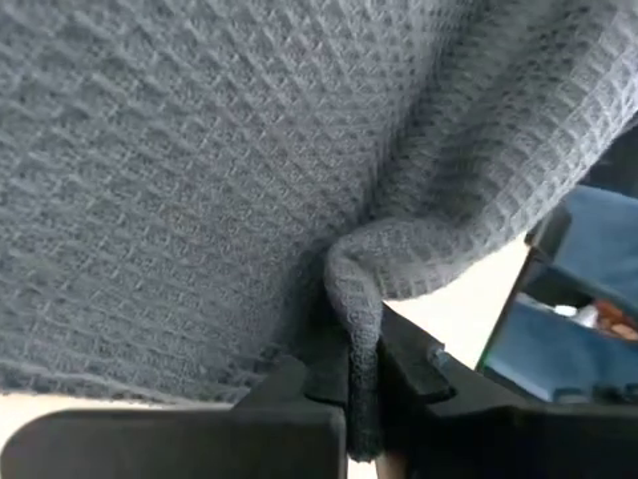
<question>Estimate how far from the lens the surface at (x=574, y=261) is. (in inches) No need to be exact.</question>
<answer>It's about 30 inches away.</answer>
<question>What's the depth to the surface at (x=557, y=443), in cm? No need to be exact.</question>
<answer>It's 4 centimetres away.</answer>
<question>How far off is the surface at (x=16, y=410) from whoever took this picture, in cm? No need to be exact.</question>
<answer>About 7 centimetres from the camera.</answer>
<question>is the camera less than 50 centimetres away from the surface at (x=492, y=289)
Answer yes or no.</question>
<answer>yes</answer>
